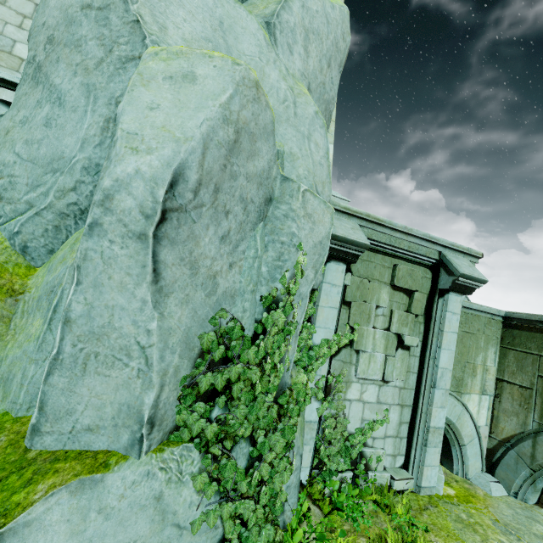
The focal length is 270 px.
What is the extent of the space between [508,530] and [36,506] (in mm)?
8684

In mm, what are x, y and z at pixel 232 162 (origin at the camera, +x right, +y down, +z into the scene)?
(-415, -1146, 2854)

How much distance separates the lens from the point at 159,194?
2.29m

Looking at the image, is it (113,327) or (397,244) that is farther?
(397,244)

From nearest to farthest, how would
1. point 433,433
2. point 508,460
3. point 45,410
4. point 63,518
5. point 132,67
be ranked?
point 63,518 → point 45,410 → point 132,67 → point 433,433 → point 508,460

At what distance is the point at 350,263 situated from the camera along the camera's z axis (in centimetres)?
578

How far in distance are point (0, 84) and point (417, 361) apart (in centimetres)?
968

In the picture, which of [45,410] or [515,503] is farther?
[515,503]

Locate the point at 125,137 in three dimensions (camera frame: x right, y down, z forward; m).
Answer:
(-1.26, -1.17, 2.36)

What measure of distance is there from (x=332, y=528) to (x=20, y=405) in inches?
207

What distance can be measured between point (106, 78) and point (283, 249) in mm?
3111

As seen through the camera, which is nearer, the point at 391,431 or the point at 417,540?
the point at 417,540

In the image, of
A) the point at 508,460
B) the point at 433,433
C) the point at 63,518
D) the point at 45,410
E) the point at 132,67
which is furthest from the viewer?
the point at 508,460

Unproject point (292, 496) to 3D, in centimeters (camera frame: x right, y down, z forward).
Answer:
(32, 349, 421)

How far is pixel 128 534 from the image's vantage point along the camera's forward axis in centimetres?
241

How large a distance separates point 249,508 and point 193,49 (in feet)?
15.9

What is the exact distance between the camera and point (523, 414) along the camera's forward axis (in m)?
7.36

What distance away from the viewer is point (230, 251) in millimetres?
3115

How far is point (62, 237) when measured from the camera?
361 cm

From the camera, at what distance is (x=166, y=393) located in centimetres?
258

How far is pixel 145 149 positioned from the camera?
2.31 metres

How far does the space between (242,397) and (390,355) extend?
16.0 ft

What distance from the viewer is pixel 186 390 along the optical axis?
8.96 feet
